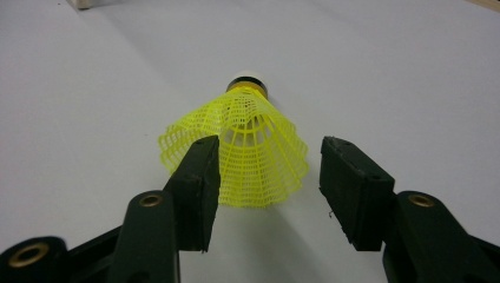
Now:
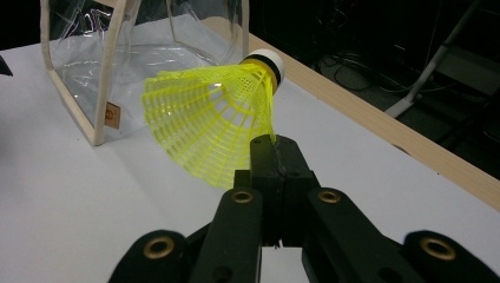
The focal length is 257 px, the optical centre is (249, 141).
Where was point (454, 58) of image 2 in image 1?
out of view
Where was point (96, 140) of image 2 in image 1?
[79, 3]
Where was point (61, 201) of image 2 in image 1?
[33, 63]
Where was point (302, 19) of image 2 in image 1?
out of view
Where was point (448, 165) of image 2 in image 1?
out of view
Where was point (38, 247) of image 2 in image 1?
out of view
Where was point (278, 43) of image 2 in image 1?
out of view
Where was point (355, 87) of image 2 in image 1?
hidden
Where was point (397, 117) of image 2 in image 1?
hidden
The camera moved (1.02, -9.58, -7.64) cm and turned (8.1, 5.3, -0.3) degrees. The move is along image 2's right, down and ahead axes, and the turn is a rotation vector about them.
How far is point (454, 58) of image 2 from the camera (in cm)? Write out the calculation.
Same point in image 1: out of view, so can't triangulate
Depth ≈ 124.0 cm
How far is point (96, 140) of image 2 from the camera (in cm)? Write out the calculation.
Same point in image 1: (79, 3)
Lens distortion: small
With the camera's turn undone = (79, 3) rotated by (-8.1, -5.3, 0.3) degrees = (56, 39)
Shift in y = 39 − 140 = -101 px
Pixels from centre = 39 − 141 = -102 px
Depth = (focal length × move down − pixels from centre × move ahead) ÷ shift = (257 × (-9.58) − (-102) × (-7.64)) ÷ (-101) = (-2462.06 − 779.28) ÷ (-101) = -3241.34 ÷ (-101) = 32.1 cm
